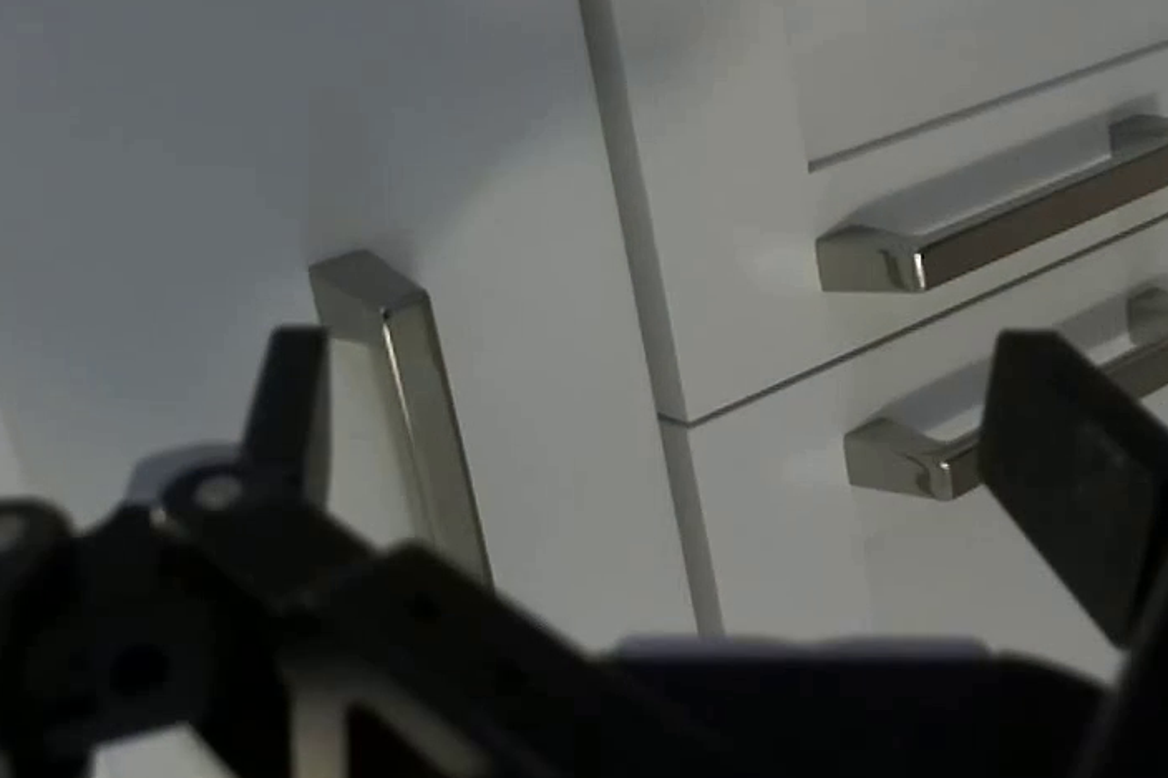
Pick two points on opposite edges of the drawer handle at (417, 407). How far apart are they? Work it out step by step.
Physical span ≈ 7.7 cm
Edge pixels: (349, 253), (490, 570)
Span in the image = √((490 - 349)² + (570 - 253)²) = 347 px
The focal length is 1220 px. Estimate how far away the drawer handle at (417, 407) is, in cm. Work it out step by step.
Distance from the camera = focal length · physical span / span in the image = 1220 · 7.7 / 347 = 27.1 cm
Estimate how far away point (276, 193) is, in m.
0.275
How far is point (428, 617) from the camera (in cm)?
9.0
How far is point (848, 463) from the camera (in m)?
0.364
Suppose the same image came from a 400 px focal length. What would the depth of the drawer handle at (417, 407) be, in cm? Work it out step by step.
Distance from the camera = focal length · physical span / span in the image = 400 · 7.7 / 347 = 8.9 cm
